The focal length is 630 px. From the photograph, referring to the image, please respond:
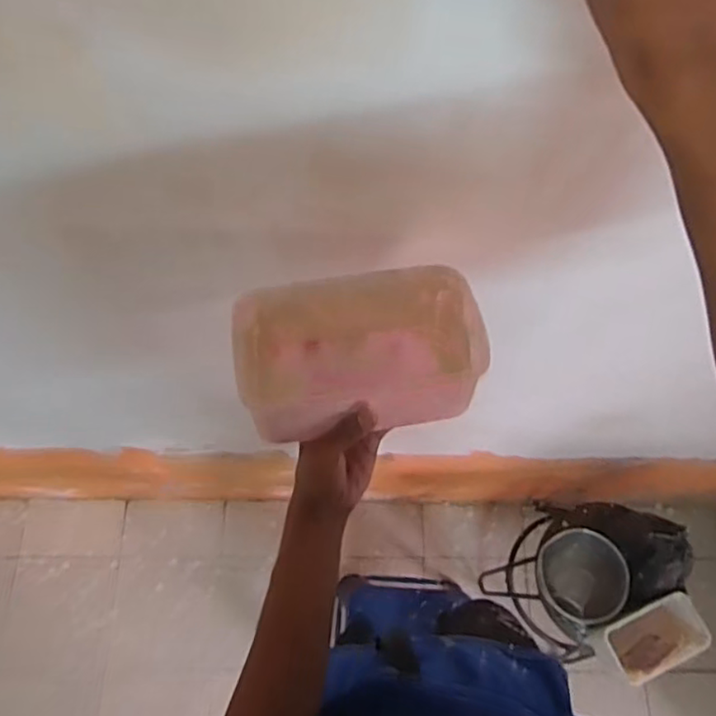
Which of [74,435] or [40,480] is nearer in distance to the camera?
[74,435]

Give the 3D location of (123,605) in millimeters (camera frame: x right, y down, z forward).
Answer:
(-672, 708, 1796)

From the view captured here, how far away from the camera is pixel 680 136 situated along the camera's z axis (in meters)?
0.254

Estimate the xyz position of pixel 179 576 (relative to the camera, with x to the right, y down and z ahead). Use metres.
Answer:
(-0.524, 0.640, 1.839)

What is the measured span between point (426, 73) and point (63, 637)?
1.887 metres

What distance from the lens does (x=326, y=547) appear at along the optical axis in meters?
0.508

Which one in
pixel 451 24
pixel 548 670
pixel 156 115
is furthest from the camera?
pixel 548 670

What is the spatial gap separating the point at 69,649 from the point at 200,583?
15.05 inches

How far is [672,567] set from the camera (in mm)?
1313

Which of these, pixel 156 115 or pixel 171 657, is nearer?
pixel 156 115

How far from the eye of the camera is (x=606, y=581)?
1.367 meters

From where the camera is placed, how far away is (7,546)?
1771mm

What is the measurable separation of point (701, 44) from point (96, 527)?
1.909 m

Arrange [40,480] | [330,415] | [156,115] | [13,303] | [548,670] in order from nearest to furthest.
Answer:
[156,115] → [330,415] → [548,670] → [13,303] → [40,480]

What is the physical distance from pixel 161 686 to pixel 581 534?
48.77 inches

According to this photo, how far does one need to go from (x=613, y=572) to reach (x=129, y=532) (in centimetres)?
131.0

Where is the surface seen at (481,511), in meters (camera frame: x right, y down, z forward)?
(0.374, 0.465, 1.904)

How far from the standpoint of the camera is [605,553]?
1.377 meters

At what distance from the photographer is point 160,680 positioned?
5.814 feet

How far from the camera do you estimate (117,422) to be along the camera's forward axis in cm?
146.8

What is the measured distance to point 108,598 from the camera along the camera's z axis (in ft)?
5.884

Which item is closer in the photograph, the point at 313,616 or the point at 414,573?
the point at 313,616

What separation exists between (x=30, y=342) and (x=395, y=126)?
1190 mm
